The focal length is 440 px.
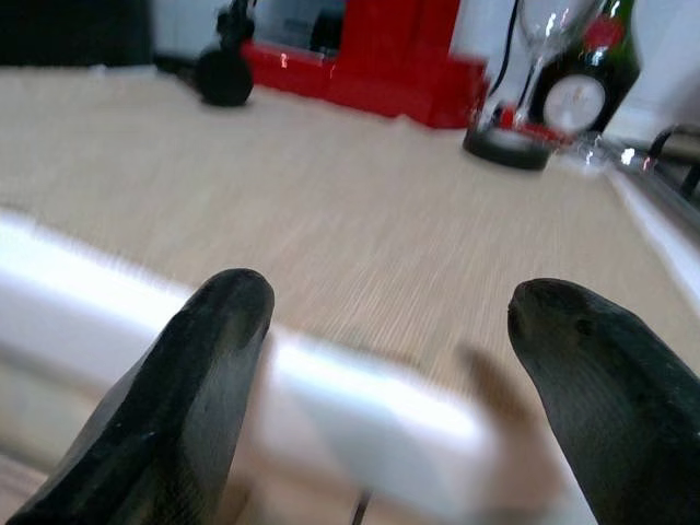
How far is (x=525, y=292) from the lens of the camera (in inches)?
3.83

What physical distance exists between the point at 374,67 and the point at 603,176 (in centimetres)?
22.4

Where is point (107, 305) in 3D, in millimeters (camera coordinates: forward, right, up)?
(124, -68, -13)

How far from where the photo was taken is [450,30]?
0.435 m

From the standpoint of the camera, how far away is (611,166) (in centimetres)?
40.5

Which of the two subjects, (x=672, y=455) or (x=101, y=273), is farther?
(x=101, y=273)

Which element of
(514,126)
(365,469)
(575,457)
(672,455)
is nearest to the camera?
(672,455)

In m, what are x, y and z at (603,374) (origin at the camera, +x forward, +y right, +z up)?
(0.069, 0.040, -0.018)

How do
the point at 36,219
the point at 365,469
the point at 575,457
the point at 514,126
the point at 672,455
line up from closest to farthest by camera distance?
1. the point at 672,455
2. the point at 575,457
3. the point at 365,469
4. the point at 36,219
5. the point at 514,126

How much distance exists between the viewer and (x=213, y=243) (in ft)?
0.522

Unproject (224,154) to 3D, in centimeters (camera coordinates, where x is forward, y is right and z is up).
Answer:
(24.7, -7.0, 5.8)

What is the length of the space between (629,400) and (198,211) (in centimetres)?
16.0

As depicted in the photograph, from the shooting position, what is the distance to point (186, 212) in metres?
0.176

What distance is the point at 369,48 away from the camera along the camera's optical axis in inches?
16.12

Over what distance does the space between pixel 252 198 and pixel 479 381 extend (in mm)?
128

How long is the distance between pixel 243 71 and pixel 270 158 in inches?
5.49

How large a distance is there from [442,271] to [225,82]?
266mm

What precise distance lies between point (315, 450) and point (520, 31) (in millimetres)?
515

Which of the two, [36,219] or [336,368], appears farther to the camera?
[36,219]

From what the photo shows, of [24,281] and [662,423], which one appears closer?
[662,423]

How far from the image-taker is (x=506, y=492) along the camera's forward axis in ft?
0.362

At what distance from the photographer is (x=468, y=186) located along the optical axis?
0.914 ft

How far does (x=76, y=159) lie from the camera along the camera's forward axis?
0.202 m
